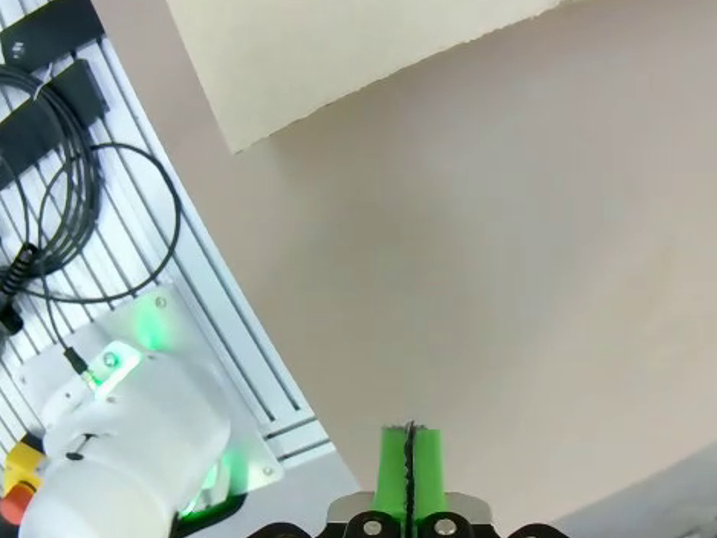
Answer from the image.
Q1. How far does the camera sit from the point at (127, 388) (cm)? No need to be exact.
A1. 46 centimetres

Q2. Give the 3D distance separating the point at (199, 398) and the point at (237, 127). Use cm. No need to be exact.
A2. 37 centimetres

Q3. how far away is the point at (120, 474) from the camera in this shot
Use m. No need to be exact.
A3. 0.37 metres

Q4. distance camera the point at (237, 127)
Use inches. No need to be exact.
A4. 8 inches

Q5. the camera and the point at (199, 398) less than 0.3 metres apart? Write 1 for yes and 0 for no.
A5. 0

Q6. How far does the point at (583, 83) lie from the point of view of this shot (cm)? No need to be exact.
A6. 32 centimetres

